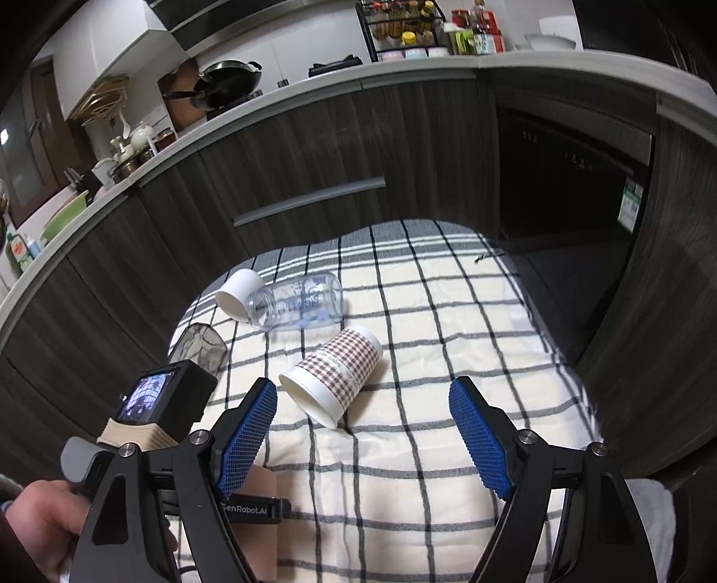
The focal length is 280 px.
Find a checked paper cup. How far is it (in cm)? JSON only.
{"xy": [337, 371], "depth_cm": 24.4}
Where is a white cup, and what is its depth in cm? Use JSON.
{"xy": [239, 291], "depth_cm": 37.9}
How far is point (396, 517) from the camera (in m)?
0.185
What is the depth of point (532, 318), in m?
0.294
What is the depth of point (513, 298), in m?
0.321
